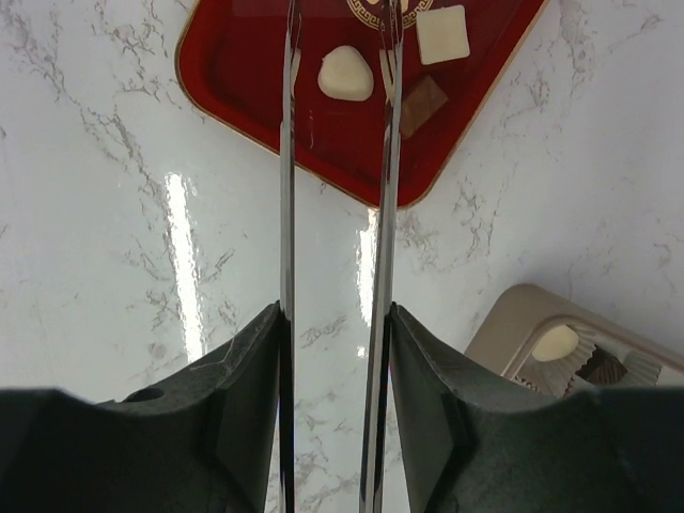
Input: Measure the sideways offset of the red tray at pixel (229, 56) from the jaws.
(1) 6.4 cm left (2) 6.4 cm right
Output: 1
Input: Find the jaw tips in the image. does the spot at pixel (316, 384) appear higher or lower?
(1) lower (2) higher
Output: 1
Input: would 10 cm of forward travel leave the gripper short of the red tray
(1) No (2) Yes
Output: 2
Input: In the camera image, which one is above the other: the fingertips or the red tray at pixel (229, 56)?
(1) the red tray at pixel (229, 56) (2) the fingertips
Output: 1
